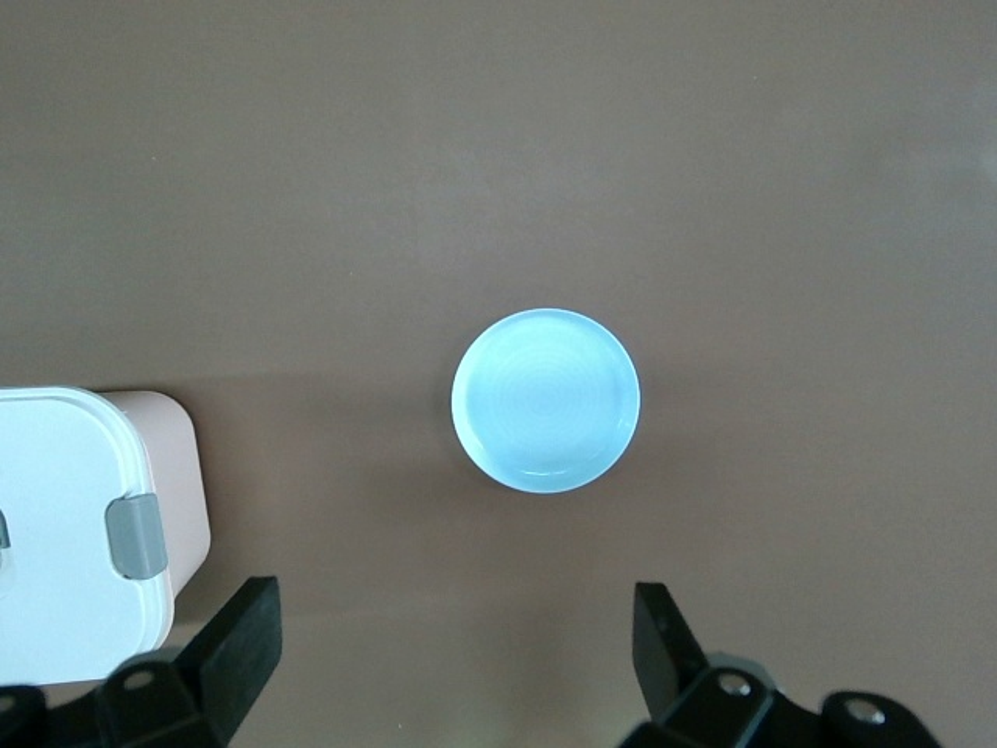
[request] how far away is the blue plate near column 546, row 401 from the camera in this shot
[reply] 60.4 cm.
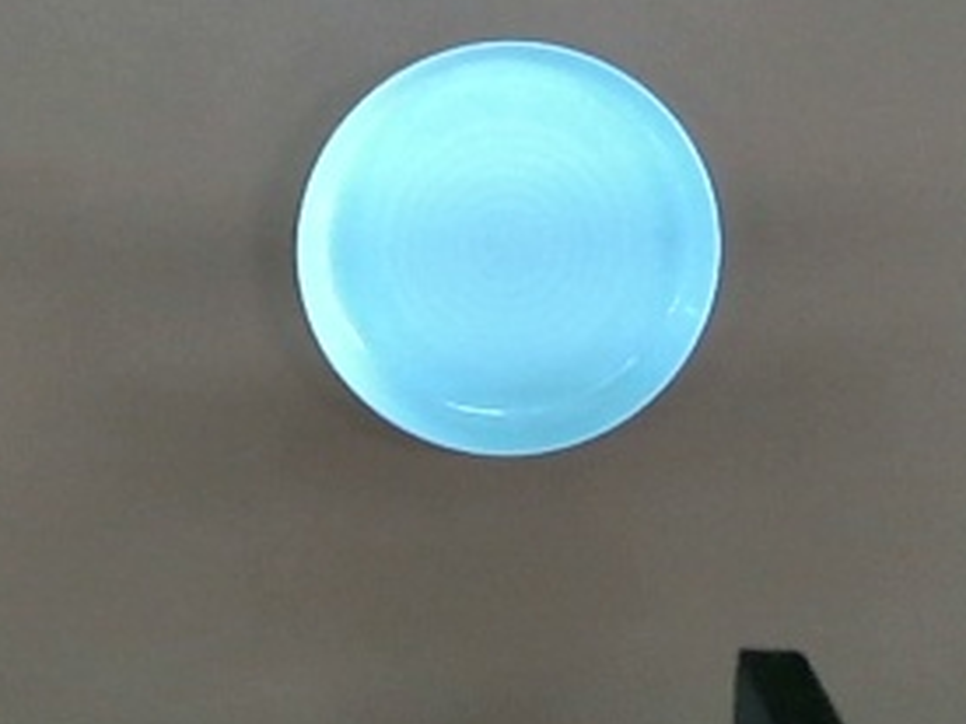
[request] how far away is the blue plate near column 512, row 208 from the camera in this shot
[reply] 60.2 cm.
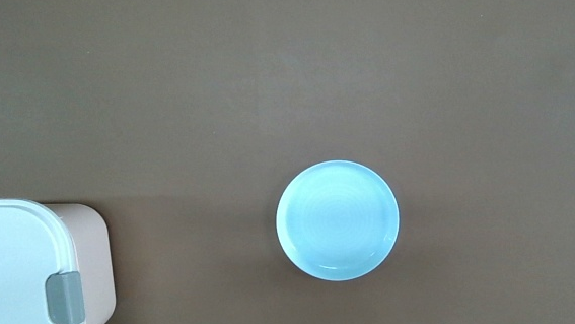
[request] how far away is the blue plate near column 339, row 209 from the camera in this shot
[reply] 60.1 cm.
